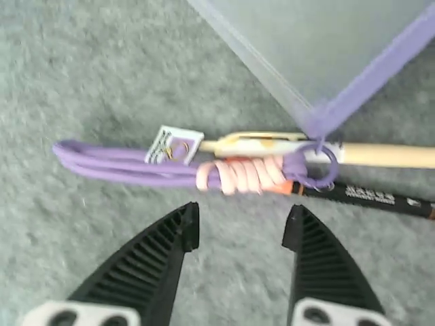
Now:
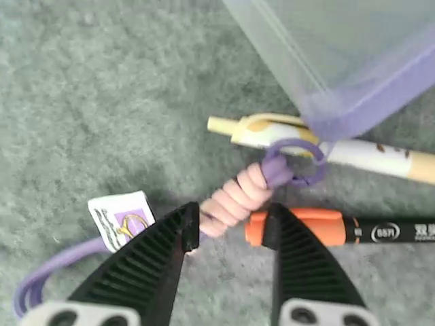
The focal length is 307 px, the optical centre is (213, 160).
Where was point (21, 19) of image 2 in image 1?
[75, 44]
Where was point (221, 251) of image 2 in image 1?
[207, 219]
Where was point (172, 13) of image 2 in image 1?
[173, 39]
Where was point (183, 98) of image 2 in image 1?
[180, 97]
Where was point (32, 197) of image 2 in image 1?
[69, 175]
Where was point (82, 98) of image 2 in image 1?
[111, 99]
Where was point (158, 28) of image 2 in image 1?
[164, 49]
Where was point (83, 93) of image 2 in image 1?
[112, 95]
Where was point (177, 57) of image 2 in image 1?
[176, 68]
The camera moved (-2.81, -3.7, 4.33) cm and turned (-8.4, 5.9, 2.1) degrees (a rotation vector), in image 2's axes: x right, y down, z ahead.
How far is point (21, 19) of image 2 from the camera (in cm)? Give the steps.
Match in image 1: (75, 44)
Lens distortion: small
Corrected for the turn = (75, 44) rotated by (8.4, -5.9, -2.1) degrees = (17, -13)
Disparity in y = -13 - 19 = -32 px
Pixels from centre = -13 - 160 = -173 px
Depth = (focal length × move down - pixels from centre × move ahead) / disparity = (307 × (-3.7) - (-173) × 4.33) / (-32) = (-1135.9 - (-749.09)) / (-32) = -386.81 / (-32) = 12.1 cm
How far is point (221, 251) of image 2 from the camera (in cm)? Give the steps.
Match in image 1: (207, 219)
Lens distortion: small
Corrected for the turn = (207, 219) rotated by (8.4, -5.9, -2.1) degrees = (177, 174)
Disparity in y = 174 - 251 = -77 px
Pixels from centre = 174 - 160 = 14 px
Depth = (focal length × move down - pixels from centre × move ahead) / disparity = (307 × (-3.7) - 14 × 4.33) / (-77) = (-1135.9 - 60.62) / (-77) = -1196.52 / (-77) = 15.5 cm
